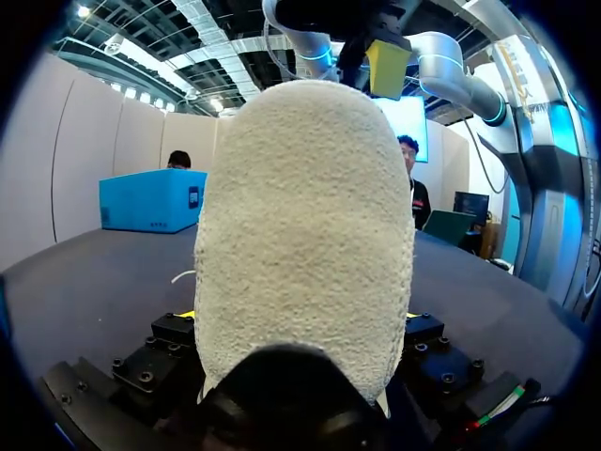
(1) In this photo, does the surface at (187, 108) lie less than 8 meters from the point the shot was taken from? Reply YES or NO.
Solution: YES
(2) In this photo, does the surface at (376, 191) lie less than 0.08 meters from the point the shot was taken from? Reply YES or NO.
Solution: YES
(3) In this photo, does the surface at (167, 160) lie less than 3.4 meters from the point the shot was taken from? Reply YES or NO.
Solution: YES
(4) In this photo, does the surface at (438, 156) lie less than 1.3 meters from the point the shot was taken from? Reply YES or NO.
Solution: NO
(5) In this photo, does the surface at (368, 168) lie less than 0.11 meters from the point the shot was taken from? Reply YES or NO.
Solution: YES
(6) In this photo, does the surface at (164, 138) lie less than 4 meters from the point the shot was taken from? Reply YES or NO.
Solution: YES
